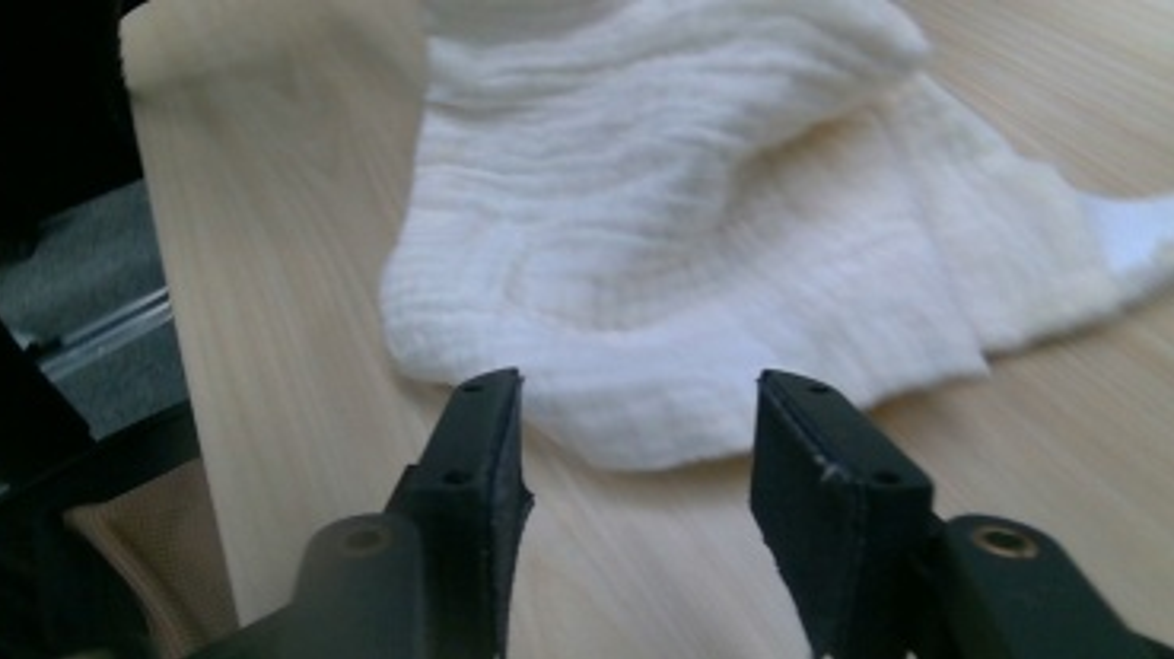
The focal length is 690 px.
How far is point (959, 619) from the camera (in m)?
0.062
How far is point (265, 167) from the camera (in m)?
0.281
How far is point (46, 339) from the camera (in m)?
1.260
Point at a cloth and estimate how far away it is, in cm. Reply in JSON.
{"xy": [717, 205], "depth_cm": 22.0}
